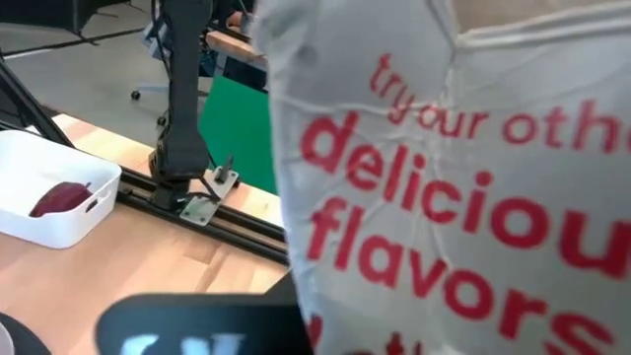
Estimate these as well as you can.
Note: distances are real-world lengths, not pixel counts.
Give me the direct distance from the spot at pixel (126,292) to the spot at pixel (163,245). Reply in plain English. Measured in 3D, the distance from the spot at pixel (126,292) to the spot at pixel (163,245) is 0.106 meters.
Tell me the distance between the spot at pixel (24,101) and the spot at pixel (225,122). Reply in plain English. The spot at pixel (24,101) and the spot at pixel (225,122) sit about 1.046 meters from each other.
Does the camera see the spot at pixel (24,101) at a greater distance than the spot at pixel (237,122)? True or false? False
